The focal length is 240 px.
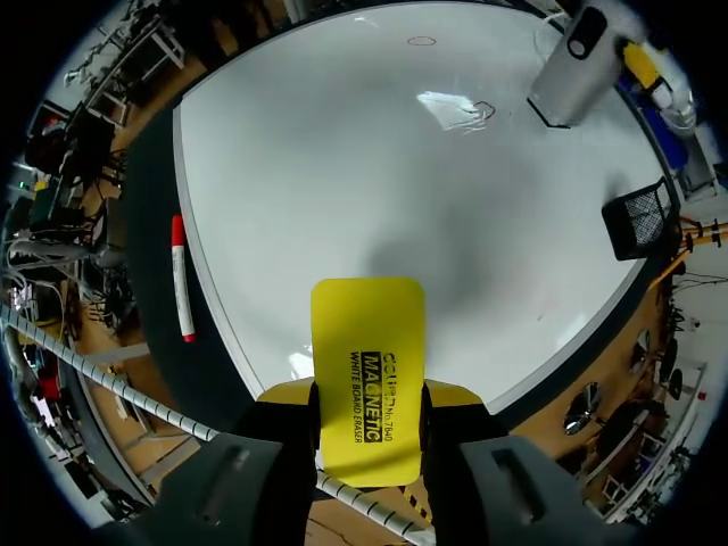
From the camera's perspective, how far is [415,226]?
193mm

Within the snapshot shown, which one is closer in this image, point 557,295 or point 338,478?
point 338,478

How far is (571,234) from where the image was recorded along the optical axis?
0.18 meters

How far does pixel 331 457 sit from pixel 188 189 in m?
0.30

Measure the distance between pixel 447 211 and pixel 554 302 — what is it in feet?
0.46

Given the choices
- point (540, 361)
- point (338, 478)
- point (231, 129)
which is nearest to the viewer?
point (338, 478)

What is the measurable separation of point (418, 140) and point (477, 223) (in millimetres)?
95

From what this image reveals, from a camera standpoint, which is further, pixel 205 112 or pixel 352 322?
pixel 205 112

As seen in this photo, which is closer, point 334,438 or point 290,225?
point 334,438

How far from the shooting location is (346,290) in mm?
94

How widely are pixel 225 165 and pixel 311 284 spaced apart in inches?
6.59

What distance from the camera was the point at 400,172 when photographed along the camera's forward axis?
0.640ft

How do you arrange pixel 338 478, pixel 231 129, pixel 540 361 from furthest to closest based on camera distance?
1. pixel 231 129
2. pixel 540 361
3. pixel 338 478

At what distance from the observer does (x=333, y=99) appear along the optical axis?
0.20 m

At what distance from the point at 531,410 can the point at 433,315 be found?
0.541ft

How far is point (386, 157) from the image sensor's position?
0.643 feet

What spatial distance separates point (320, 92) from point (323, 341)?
0.847 ft

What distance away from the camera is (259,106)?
0.21m

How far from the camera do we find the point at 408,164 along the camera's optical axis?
195 mm

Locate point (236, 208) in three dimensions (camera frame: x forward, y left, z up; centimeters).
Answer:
(20.2, 13.1, 6.8)

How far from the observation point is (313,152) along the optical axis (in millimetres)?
200

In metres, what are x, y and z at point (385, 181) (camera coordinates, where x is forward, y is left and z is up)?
(0.195, -0.013, 0.084)

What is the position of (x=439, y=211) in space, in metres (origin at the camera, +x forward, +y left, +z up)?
(0.192, -0.059, 0.057)
